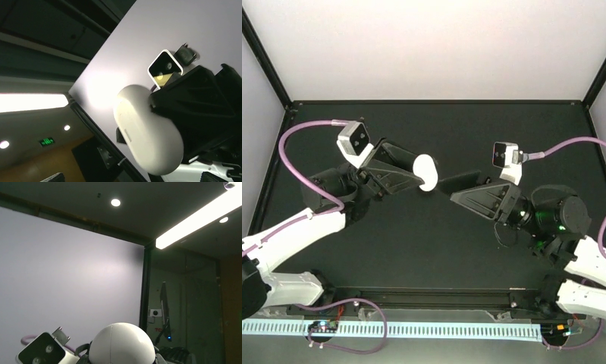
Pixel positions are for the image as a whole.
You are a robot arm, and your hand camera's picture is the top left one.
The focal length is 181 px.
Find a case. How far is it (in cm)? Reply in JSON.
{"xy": [147, 131], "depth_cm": 11.5}
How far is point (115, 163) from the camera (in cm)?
86.7
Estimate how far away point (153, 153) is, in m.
0.112
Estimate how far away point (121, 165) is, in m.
0.773
